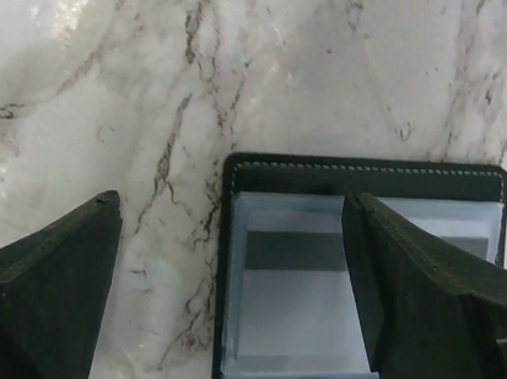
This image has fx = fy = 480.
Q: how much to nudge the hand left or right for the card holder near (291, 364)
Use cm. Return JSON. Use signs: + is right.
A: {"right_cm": 1.8}
